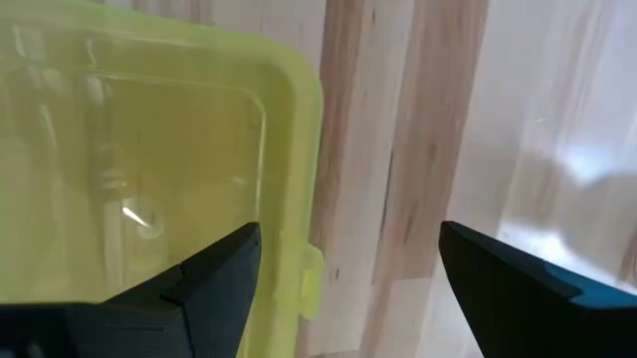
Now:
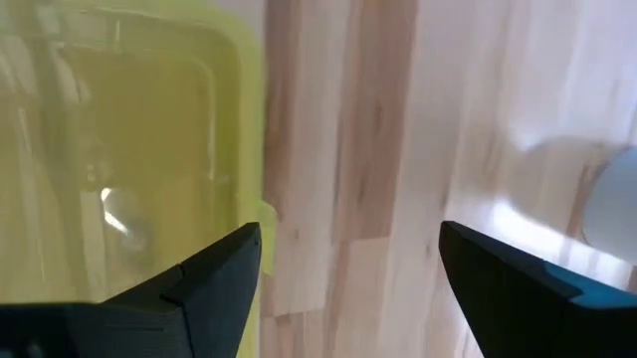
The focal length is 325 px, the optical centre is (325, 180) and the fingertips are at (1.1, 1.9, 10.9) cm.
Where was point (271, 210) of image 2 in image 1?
[317, 252]
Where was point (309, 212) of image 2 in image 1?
[352, 251]
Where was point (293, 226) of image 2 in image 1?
[334, 265]
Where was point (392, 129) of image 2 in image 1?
[445, 165]
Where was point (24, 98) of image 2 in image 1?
[56, 120]
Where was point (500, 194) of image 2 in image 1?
[552, 230]
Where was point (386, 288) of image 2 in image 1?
[425, 329]
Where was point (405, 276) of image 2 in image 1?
[445, 317]
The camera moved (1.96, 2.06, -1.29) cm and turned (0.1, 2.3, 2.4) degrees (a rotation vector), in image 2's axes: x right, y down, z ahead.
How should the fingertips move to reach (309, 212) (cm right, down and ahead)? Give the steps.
Match in image 1: (352, 251)
Lens distortion: small
With the camera's turn undone = (352, 251) rotated by (-0.1, -2.3, -2.4) degrees = (342, 250)
Parallax in y = 250 - 212 = 38 px
Pixels from centre = 250 - 180 = 70 px
Depth = (focal length * move down - pixels from centre * move ahead) / parallax = (325 * 2.06 - 70 * (-1.29)) / 38 = (669.5 - (-90.3)) / 38 = 759.8 / 38 = 20.0 cm
Right of the camera = (x - centre x) * depth / focal length = (309 - 325) * 20.0 / 325 = -1.0 cm
Down from the camera = (y - centre y) * depth / focal length = (212 - 180) * 20.0 / 325 = 2.0 cm
Offset = (right, down, depth) - fingertips = (-1.0, 2.0, 20.0) - (1.1, 1.9, 10.9) = (-2.1, 0.1, 9.1) cm
Would closing now pinch that exact spot? no
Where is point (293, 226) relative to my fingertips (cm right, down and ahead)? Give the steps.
Match in image 1: (334, 265)
Lens distortion: small
With the camera's turn undone = (334, 265) rotated by (-0.1, -2.3, -2.4) degrees = (325, 265)
Parallax in y = 265 - 226 = 39 px
Pixels from centre = 265 - 180 = 85 px
Depth = (focal length * move down - pixels from centre * move ahead) / parallax = (325 * 2.06 - 85 * (-1.29)) / 39 = (669.5 - (-109.65)) / 39 = 779.15 / 39 = 20.0 cm
Right of the camera = (x - centre x) * depth / focal length = (293 - 325) * 20.0 / 325 = -2.0 cm
Down from the camera = (y - centre y) * depth / focal length = (226 - 180) * 20.0 / 325 = 2.8 cm
Offset = (right, down, depth) - fingertips = (-2.0, 2.8, 20.0) - (1.1, 1.9, 10.9) = (-3.1, 0.9, 9.1) cm
Would closing now pinch that exact spot? no
